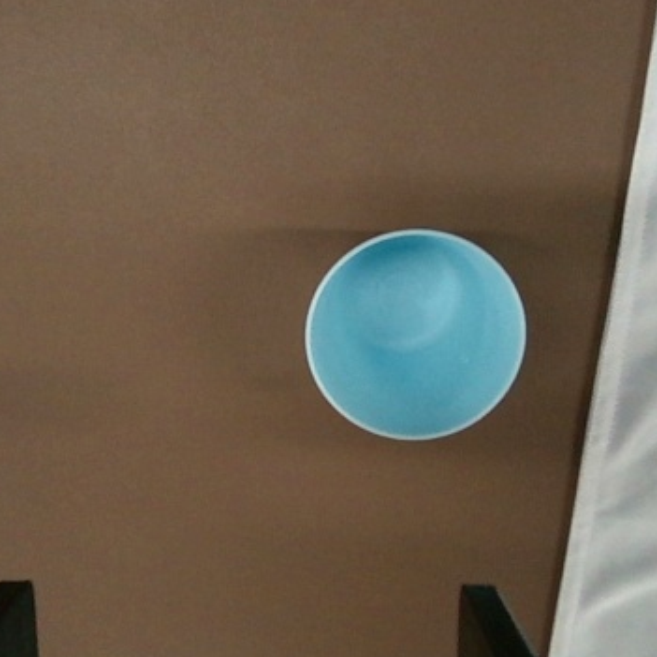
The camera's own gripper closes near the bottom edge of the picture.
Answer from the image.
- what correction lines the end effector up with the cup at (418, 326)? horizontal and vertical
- Right 6.8 cm / up 5.9 cm.
